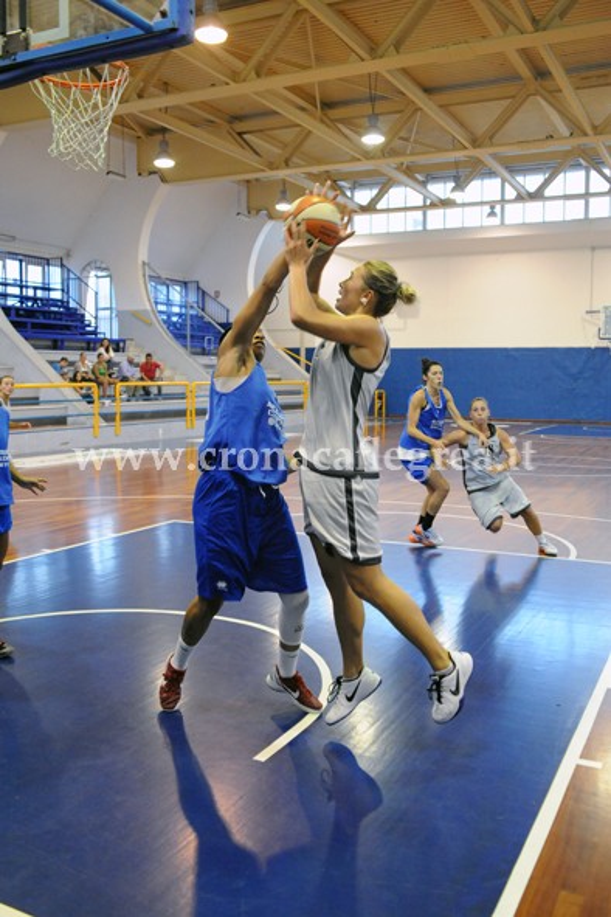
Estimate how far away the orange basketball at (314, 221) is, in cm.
349.6
